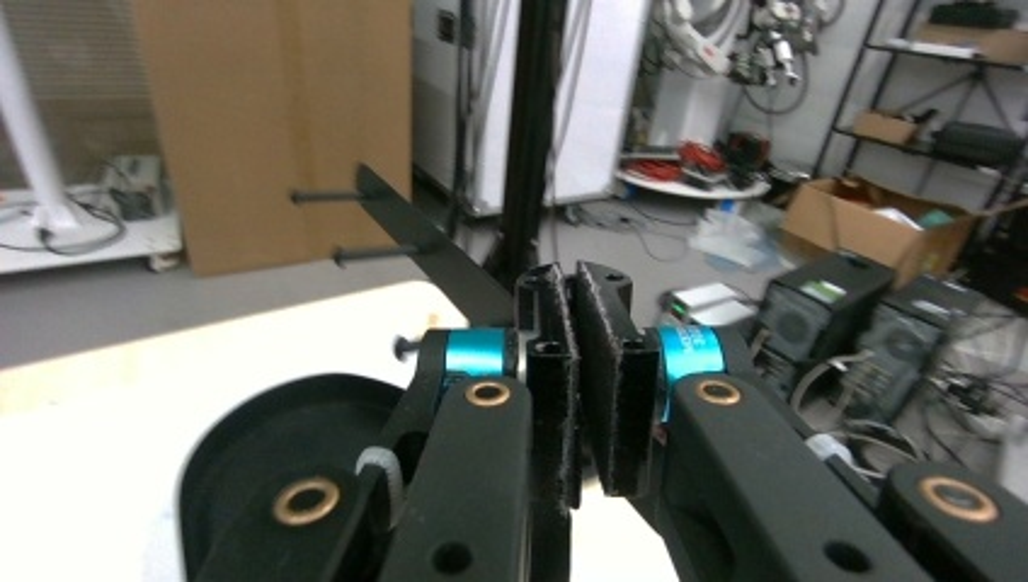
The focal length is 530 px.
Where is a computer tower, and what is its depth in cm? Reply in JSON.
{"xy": [818, 301], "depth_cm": 125.0}
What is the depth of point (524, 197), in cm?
127.5
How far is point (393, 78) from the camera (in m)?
1.704
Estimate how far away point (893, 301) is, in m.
1.335
